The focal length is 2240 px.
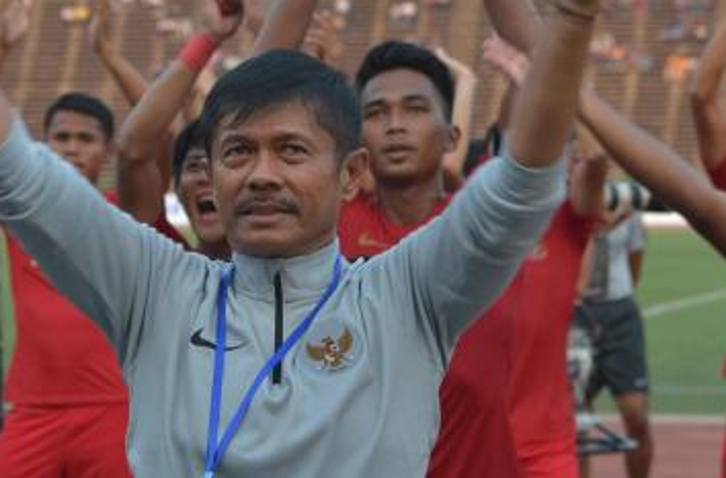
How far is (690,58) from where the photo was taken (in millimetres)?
50308

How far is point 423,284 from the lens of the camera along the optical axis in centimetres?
367

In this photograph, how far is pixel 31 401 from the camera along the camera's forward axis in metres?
7.96

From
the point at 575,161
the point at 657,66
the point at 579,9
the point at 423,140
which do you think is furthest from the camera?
the point at 657,66

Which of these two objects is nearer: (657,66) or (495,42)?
(495,42)

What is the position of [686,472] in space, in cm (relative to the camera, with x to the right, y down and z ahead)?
(198, 143, 1381)

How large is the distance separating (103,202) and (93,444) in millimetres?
4451

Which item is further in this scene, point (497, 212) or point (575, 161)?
point (575, 161)

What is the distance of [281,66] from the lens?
3699 mm

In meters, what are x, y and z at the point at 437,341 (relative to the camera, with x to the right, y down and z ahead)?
(0.12, 0.17, 3.74)

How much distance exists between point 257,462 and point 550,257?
13.0 ft

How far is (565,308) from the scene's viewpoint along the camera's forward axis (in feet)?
24.7

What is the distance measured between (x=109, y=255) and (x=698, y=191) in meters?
1.88

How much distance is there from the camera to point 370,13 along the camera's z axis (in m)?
54.0

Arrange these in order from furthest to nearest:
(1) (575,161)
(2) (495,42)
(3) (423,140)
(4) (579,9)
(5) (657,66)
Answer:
(5) (657,66), (1) (575,161), (3) (423,140), (2) (495,42), (4) (579,9)

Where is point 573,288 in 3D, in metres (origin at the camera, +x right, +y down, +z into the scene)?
(0.70, 0.16, 7.52)

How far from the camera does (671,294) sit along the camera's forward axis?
2774cm

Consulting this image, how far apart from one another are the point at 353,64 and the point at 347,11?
209 centimetres

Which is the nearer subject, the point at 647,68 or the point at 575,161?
the point at 575,161

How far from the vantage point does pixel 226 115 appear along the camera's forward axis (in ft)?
12.0

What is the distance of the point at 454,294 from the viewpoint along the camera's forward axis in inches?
143

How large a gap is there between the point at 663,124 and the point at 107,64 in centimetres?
4147

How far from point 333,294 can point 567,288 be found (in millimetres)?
3879
